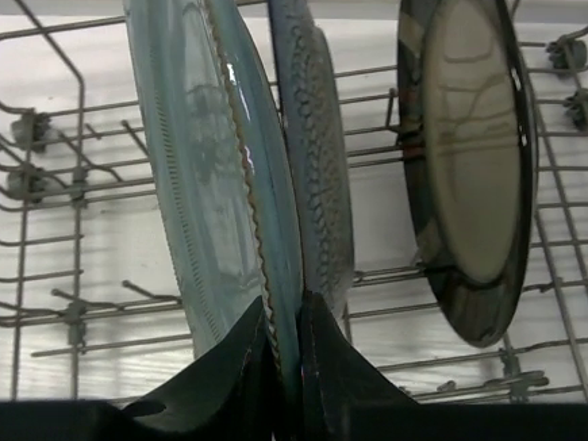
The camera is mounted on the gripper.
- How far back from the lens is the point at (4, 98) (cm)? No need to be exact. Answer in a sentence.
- The point at (4, 98) sits 50 cm from the camera.
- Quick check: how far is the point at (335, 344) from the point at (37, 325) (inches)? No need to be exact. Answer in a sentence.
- The estimated distance from the point at (37, 325) to the point at (335, 344) is 14 in.
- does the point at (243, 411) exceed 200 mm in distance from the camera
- no
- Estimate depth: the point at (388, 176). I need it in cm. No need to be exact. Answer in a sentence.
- In camera coordinates, the point at (388, 176) has a depth of 43 cm.
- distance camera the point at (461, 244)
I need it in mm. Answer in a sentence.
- Measured from the camera, the point at (461, 244) is 308 mm away.
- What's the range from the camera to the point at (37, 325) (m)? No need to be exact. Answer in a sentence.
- The point at (37, 325) lies at roughly 0.40 m from the camera.
